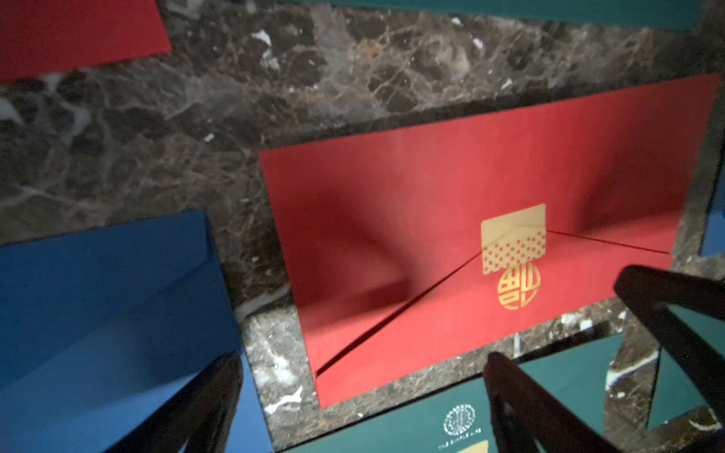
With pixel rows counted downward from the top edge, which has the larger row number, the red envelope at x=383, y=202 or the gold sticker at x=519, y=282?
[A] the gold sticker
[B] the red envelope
A
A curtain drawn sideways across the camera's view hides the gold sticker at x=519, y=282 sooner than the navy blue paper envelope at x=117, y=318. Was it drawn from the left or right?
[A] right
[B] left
A
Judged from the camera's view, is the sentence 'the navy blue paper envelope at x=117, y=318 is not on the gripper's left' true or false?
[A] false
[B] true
A
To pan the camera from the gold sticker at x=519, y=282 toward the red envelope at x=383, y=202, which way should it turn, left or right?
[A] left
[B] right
A
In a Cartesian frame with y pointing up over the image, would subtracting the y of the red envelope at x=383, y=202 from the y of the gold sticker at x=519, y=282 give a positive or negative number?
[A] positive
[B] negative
B
